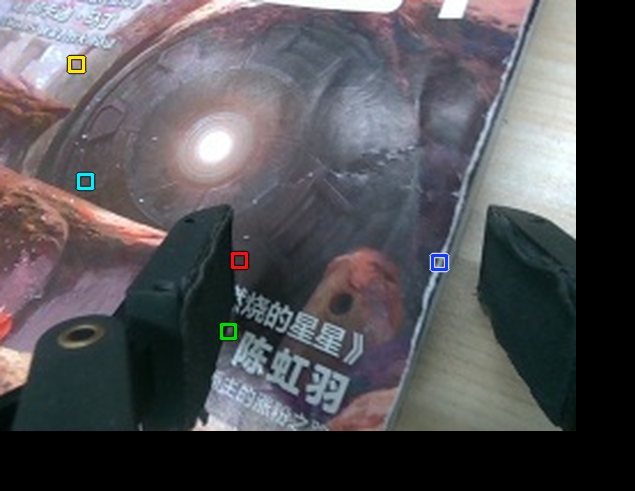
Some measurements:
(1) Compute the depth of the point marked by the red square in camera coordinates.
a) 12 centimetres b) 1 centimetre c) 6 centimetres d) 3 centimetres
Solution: a
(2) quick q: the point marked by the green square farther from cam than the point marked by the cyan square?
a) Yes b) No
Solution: b
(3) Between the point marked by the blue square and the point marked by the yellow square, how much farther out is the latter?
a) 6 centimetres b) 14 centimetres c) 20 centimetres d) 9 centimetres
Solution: a
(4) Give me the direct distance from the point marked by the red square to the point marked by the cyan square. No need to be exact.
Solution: 5 centimetres
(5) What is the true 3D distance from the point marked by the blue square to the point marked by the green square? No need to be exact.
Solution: 5 centimetres
